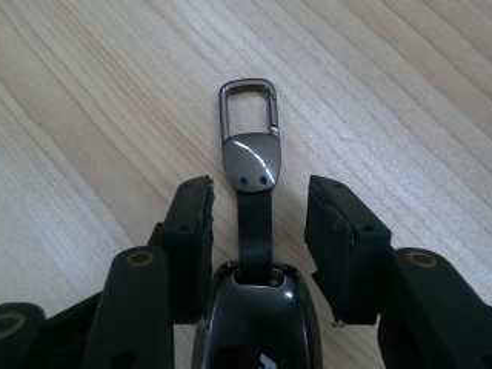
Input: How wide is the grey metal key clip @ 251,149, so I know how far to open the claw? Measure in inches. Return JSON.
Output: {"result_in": 0.8}
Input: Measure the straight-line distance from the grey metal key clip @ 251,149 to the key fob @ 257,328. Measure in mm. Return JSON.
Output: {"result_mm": 58}
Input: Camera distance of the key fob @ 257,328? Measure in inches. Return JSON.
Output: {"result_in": 4.0}
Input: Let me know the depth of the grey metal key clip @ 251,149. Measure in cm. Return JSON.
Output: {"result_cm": 11.7}
